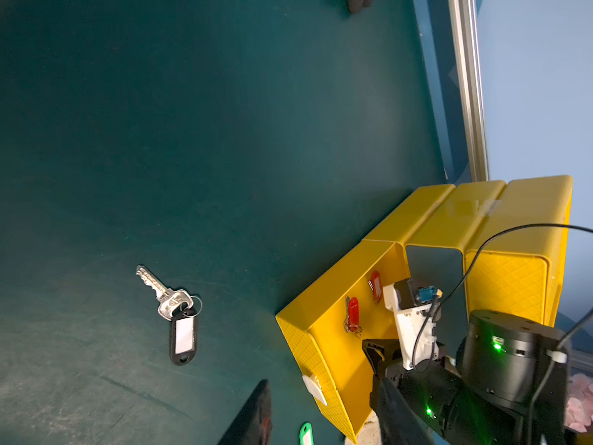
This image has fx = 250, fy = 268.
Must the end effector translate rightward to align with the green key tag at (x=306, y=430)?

no

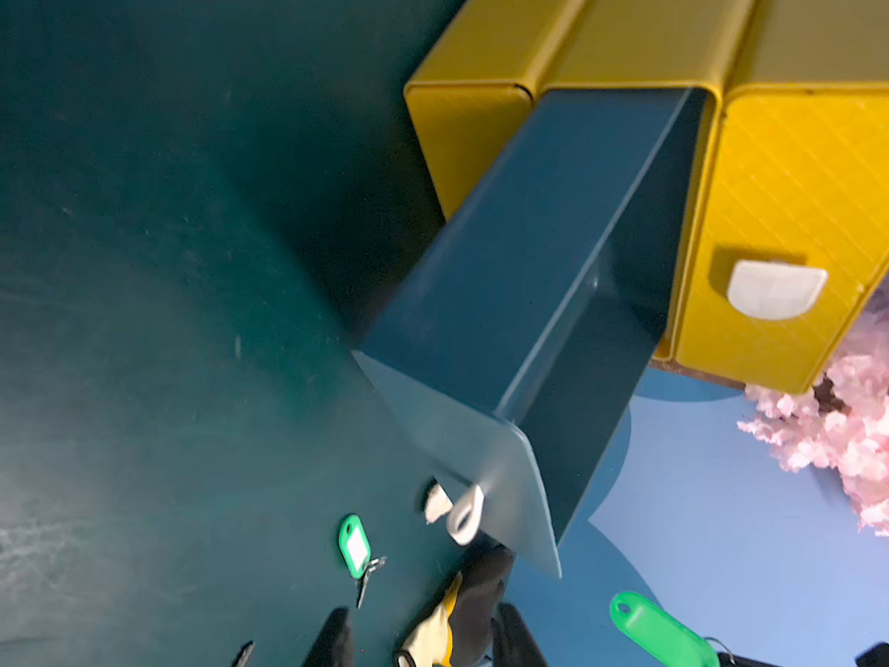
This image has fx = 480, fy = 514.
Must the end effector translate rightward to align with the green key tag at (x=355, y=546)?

no

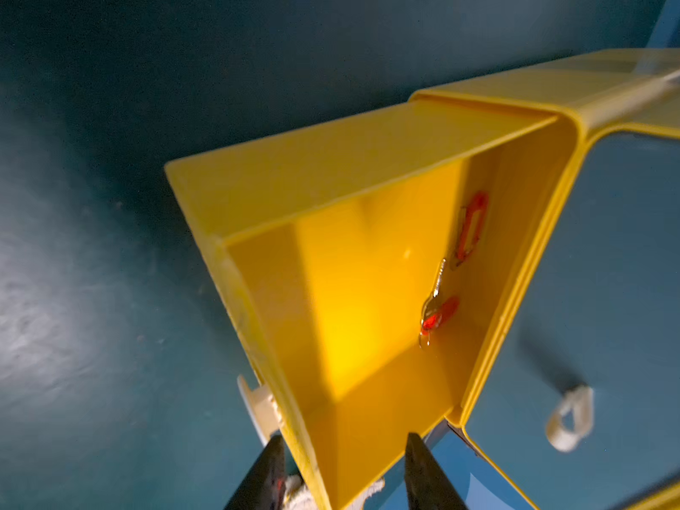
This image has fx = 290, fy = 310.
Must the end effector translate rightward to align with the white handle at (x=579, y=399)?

yes

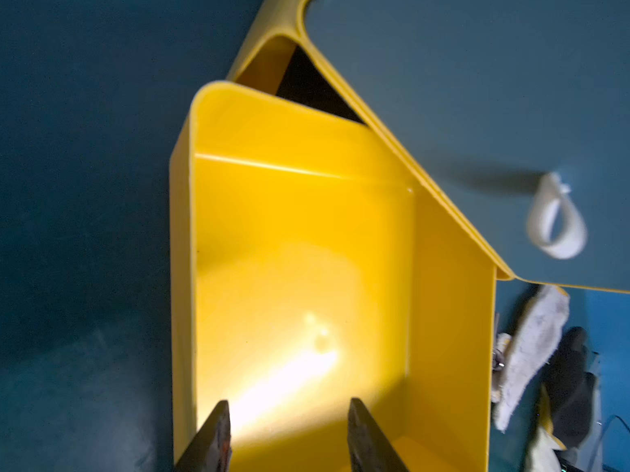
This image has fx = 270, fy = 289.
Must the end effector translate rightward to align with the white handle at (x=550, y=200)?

yes

